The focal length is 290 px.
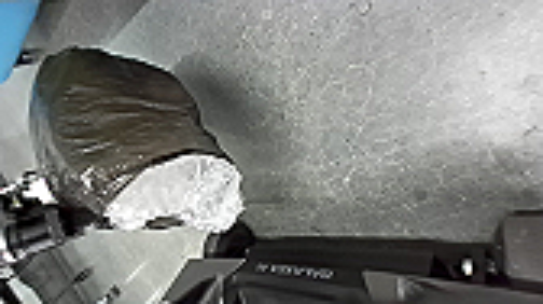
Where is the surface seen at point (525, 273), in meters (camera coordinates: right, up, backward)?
(0.270, -0.130, -0.311)

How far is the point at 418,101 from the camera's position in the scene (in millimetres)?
418

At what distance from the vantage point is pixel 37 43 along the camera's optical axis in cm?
99.0

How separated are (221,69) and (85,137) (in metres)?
0.291

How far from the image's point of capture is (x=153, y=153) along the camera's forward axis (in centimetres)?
39.0

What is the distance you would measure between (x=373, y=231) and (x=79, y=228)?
0.513 metres

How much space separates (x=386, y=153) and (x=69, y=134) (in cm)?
45.9

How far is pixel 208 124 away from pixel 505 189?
552 millimetres

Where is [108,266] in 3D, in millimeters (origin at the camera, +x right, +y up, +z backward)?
(-894, -629, -1591)

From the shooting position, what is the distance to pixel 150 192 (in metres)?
0.383

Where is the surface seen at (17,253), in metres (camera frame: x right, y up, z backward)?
(-0.383, -0.154, -0.438)

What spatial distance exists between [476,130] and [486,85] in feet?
0.200

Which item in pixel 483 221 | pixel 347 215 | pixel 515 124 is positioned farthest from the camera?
pixel 347 215

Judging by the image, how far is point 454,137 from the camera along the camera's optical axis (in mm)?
411

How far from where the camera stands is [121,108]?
16.01 inches

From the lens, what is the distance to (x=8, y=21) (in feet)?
2.257

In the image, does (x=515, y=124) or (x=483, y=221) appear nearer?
(x=515, y=124)

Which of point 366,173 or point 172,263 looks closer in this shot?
point 366,173

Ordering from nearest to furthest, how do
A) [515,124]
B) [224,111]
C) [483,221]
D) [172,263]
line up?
[515,124]
[483,221]
[224,111]
[172,263]

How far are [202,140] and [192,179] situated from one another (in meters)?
0.062

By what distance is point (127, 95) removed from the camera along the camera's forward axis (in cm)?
41.7

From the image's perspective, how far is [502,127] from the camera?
1.233ft

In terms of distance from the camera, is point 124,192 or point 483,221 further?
point 483,221
